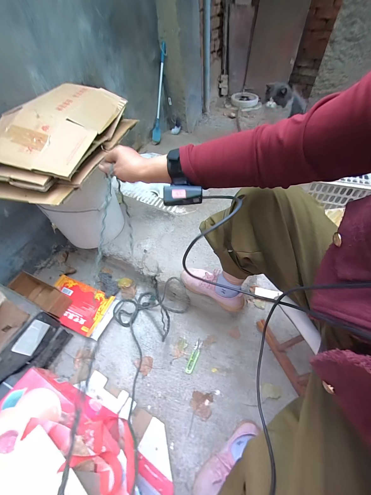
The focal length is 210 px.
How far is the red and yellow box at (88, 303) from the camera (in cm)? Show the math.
Opposite edges: (54, 286), (112, 311)
Actual span: about 26.4 cm
Span in pixels = sqrt((112 - 54)^2 + (311 - 286)^2) = 63 px
Distance from the camera = focal length * actual span / span in pixels = 210 * 26.4 / 63 = 88.0 cm
